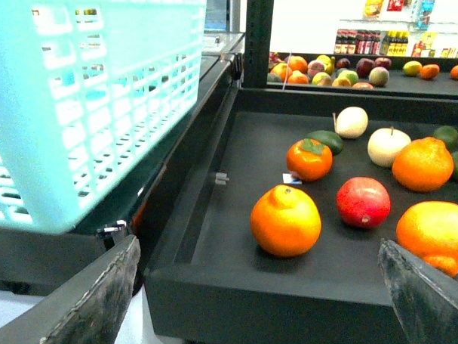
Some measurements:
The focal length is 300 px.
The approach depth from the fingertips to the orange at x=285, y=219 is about 9.4 inches.
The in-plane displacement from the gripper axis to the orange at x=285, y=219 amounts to 2.4 inches to the right and 6.5 inches down.
